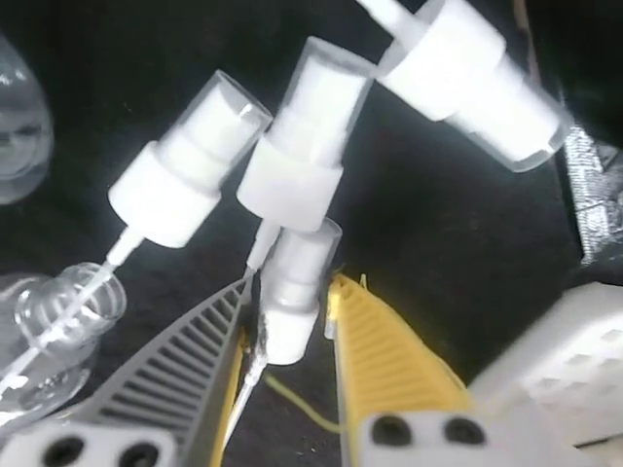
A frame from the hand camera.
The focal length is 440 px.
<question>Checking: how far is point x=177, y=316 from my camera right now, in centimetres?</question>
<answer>14.8</answer>
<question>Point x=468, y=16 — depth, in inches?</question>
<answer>3.6</answer>
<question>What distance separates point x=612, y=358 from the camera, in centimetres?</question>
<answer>12.3</answer>
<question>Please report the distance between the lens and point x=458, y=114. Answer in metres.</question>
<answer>0.101</answer>
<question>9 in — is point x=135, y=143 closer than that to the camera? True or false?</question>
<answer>true</answer>
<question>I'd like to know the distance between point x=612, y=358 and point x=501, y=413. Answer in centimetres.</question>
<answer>3.5</answer>
